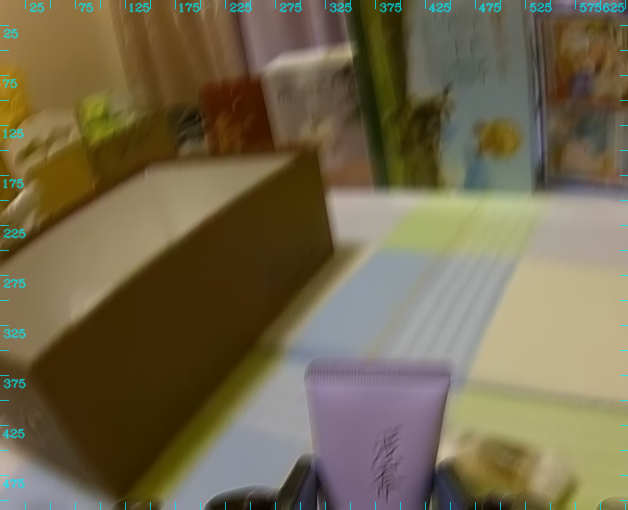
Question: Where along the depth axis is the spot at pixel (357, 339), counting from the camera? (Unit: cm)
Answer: 39.7 centimetres

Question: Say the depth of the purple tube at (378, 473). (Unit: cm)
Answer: 11.8 centimetres

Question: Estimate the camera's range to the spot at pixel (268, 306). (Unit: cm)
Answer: 43.5 centimetres

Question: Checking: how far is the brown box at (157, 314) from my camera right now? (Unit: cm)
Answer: 32.3 centimetres

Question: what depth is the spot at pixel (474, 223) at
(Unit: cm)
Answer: 53.3 centimetres

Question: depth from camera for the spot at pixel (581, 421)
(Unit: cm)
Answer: 27.4 centimetres

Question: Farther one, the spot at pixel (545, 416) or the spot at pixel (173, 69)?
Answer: the spot at pixel (173, 69)

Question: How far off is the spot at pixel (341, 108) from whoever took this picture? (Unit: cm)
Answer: 62.6 centimetres

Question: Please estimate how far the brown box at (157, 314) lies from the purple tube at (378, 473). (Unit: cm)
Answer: 23.6 centimetres

